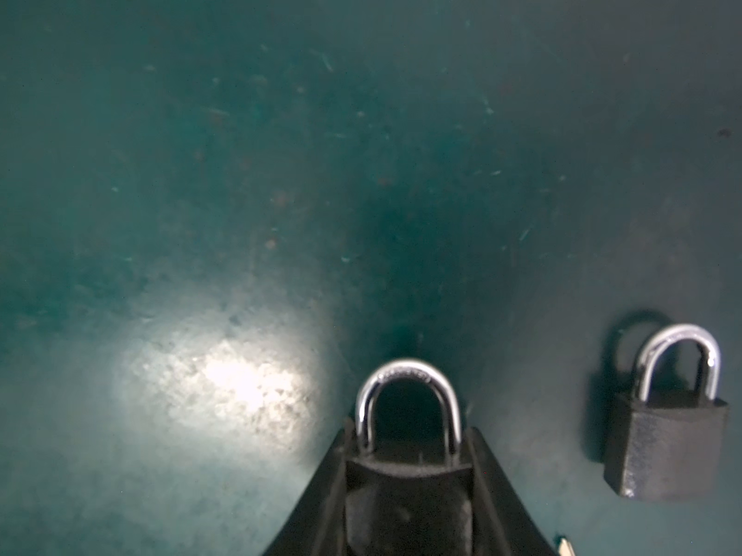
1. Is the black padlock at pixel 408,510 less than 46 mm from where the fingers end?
yes
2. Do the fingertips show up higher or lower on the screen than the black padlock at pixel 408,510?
higher
